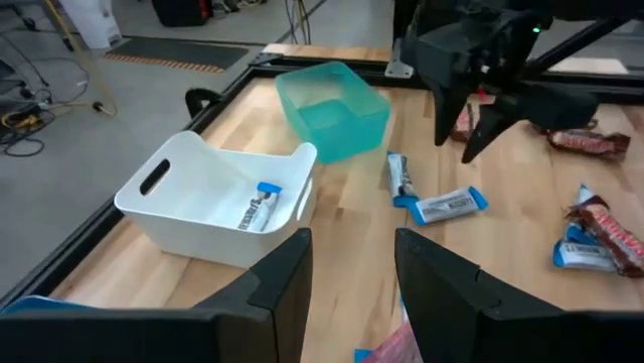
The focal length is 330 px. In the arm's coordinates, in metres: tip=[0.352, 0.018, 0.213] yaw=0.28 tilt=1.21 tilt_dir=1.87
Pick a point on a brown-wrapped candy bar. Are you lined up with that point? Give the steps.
Brown-wrapped candy bar: pixel (589, 213)
Where the gripper would land, going straight down: below the image
Offset right in the image ≈ 0.261 m
Offset up in the image ≈ 0.170 m
Image right, in the arm's axes = (cos(yaw), sin(yaw)) = (cos(0.28), sin(0.28)) = (0.961, 0.276)
Image up, in the arm's axes = (-sin(yaw), cos(yaw)) = (-0.276, 0.961)
Move = offset right × image right + offset up × image up = 0.261 × (0.961, 0.276) + 0.170 × (-0.276, 0.961) = (0.204, 0.235) m
Target = tip + move = (0.352, 0.018) + (0.204, 0.235) = (0.556, 0.253) m
Distance to move = √(0.204² + 0.235²) = 0.311 m
Lined up (within 0.02 m)? 0.311 ≥ 0.02, so no
